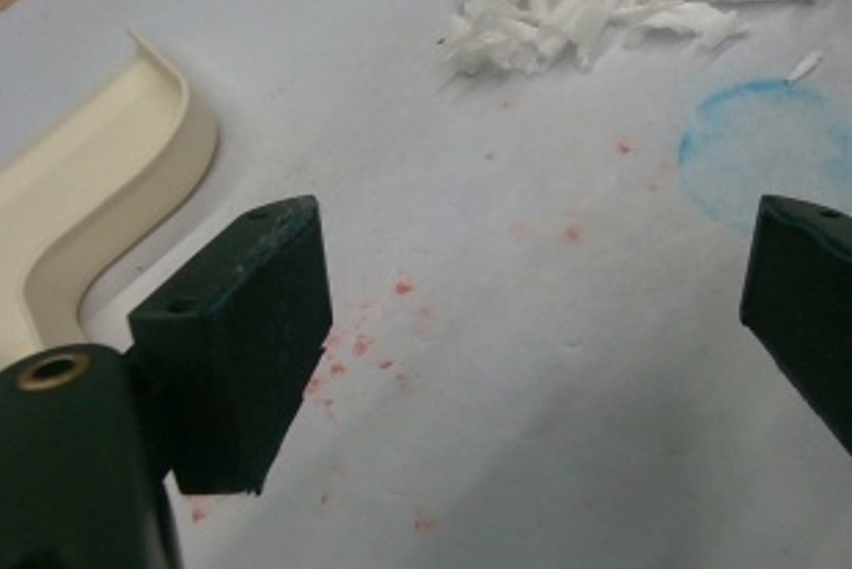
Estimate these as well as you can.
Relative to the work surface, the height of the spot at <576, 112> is 0.0in.
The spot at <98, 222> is 0.7in above the work surface.
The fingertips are 1.4in off the work surface.
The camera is 4.9in above the work surface.
